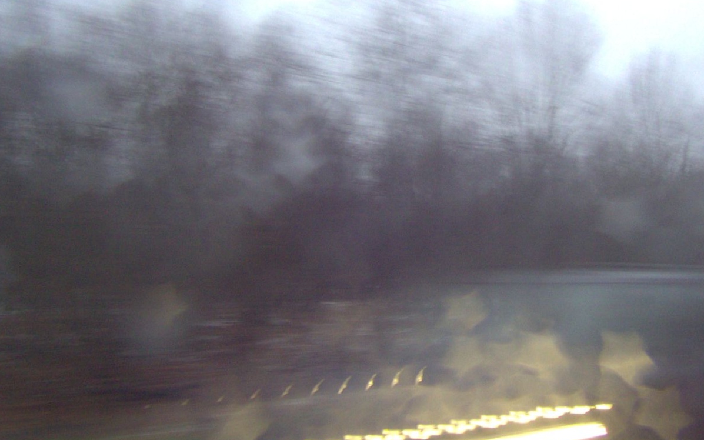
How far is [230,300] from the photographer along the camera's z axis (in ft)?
46.8

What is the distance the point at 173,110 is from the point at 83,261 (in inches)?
102

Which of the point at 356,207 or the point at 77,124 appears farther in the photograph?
the point at 356,207

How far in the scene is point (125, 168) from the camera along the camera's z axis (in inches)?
329

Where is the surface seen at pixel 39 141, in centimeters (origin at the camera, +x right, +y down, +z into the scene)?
(-407, -97, 797)

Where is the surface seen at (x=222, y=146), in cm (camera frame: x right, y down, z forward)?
(-279, -150, 1286)

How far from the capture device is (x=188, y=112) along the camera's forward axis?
35.0ft

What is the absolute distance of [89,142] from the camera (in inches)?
328

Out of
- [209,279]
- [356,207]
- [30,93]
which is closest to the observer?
[30,93]

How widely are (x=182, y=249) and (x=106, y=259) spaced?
131 centimetres

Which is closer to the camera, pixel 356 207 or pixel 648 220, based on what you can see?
pixel 356 207

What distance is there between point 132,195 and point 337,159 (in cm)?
655

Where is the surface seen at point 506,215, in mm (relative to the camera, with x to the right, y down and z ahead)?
(5466, -137, 20270)

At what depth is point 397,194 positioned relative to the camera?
1461 centimetres

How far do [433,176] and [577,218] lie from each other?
5487 millimetres

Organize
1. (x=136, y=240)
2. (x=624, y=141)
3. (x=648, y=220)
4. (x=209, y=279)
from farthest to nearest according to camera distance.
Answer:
(x=624, y=141)
(x=648, y=220)
(x=136, y=240)
(x=209, y=279)

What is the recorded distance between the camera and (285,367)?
15.8m

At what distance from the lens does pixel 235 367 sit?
15.9 m

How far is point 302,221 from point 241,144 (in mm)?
2218

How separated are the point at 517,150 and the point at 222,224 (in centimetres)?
1047

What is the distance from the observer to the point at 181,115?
10.00 metres

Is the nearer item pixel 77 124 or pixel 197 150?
pixel 77 124

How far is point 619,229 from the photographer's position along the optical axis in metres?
19.5
